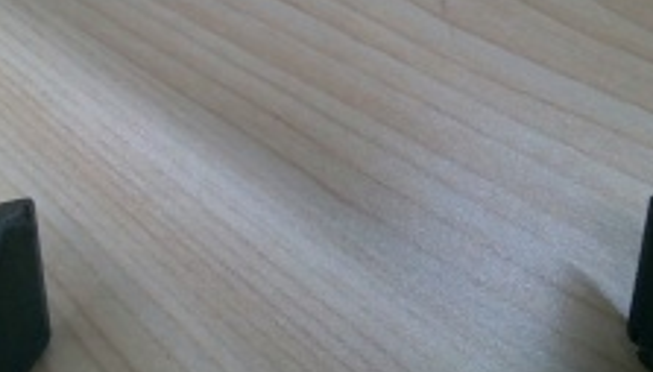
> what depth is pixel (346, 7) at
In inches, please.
5.1 in or so.
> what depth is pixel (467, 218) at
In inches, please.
4.3 in or so.
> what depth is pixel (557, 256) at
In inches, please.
4.3 in or so.
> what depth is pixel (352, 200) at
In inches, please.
4.3 in or so.
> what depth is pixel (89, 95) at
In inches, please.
4.6 in or so.
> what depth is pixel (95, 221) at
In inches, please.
4.1 in or so.
